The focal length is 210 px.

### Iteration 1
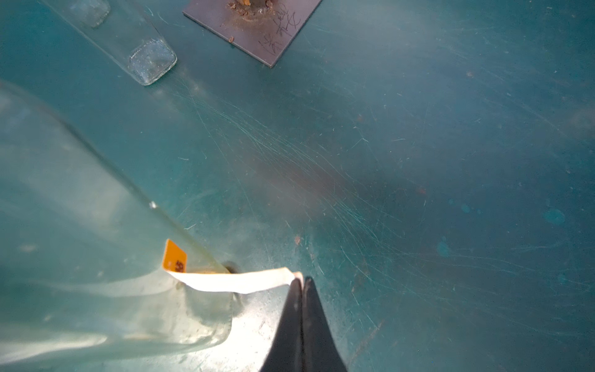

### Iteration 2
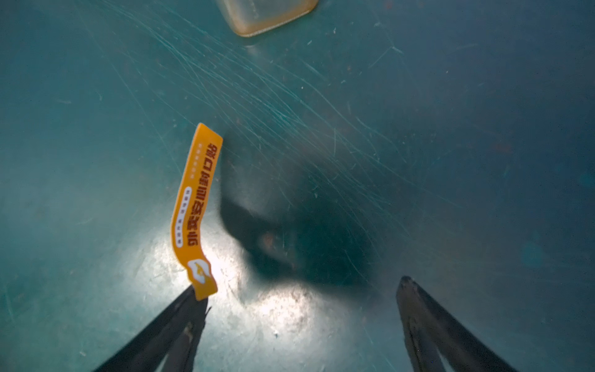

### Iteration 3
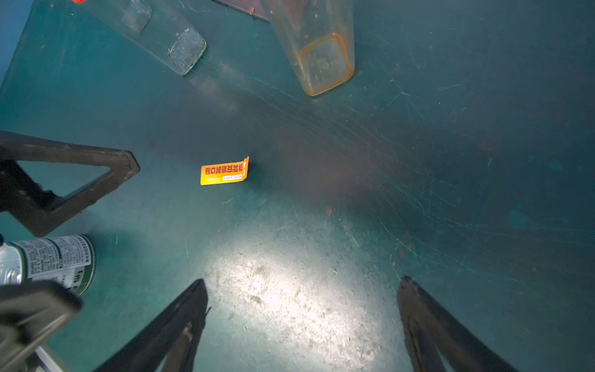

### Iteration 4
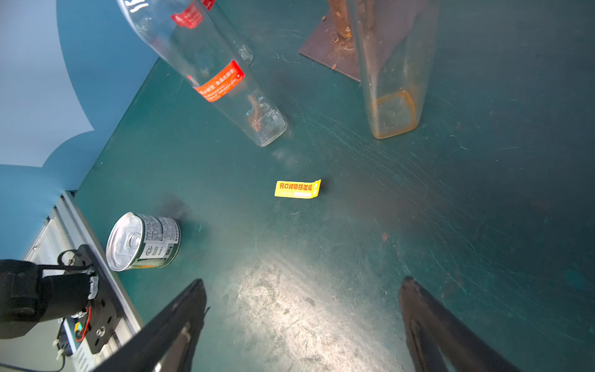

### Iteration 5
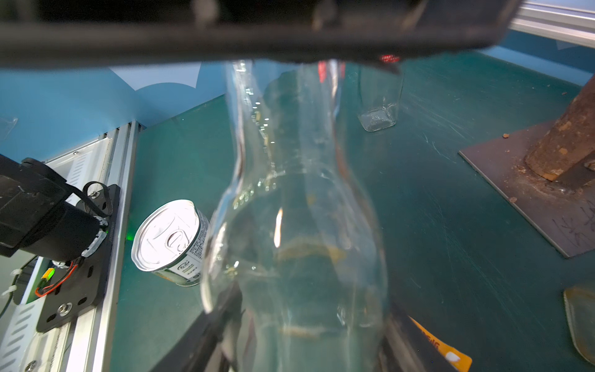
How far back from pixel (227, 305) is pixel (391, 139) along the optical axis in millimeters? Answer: 286 mm.
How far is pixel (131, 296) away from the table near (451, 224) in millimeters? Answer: 405 mm.
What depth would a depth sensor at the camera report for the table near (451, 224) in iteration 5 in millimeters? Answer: 243 mm.
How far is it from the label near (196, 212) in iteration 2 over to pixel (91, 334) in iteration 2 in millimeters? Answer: 104 mm.
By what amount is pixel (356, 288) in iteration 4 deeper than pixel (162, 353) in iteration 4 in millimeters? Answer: 159 mm.
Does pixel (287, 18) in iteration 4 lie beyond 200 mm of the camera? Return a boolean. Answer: True
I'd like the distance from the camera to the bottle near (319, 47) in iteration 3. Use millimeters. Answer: 165 mm.
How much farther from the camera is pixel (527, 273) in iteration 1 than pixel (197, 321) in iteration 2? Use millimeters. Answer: 113 mm.
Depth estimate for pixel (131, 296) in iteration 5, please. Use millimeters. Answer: 269 mm.
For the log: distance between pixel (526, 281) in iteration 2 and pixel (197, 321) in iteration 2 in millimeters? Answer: 168 mm.
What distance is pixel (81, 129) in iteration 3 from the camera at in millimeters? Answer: 320 mm.
